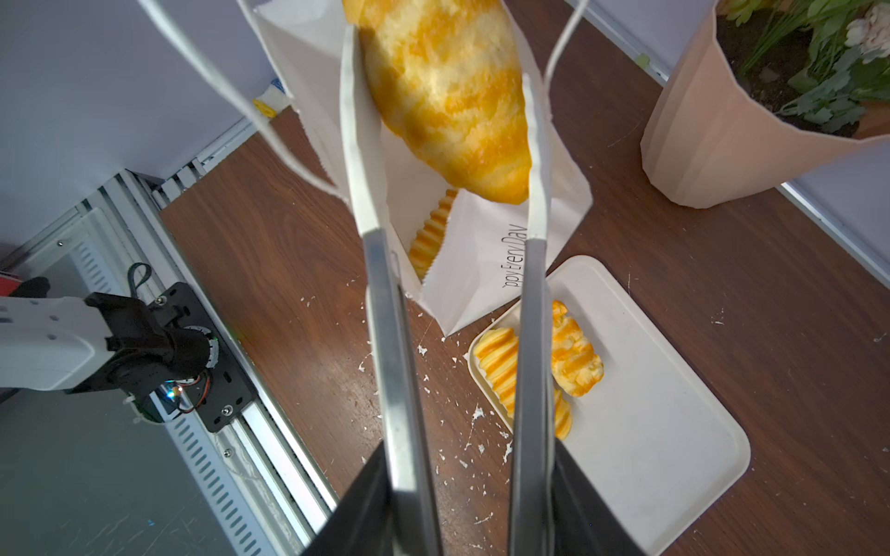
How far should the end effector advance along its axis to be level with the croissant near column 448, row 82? roughly 6.7 cm
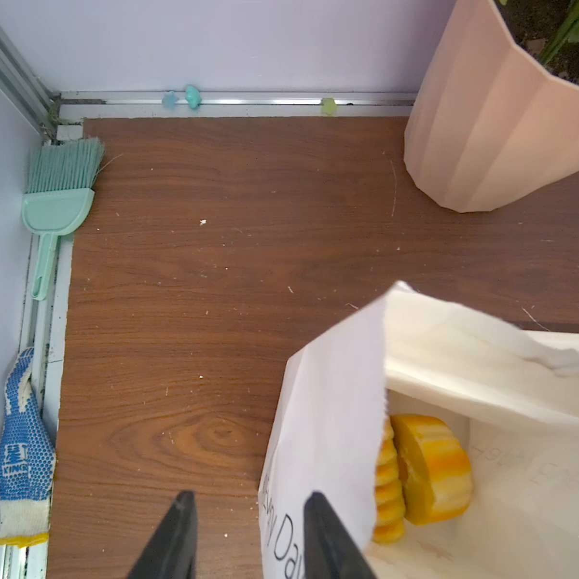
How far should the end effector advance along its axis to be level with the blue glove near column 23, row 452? roughly 19.7 cm
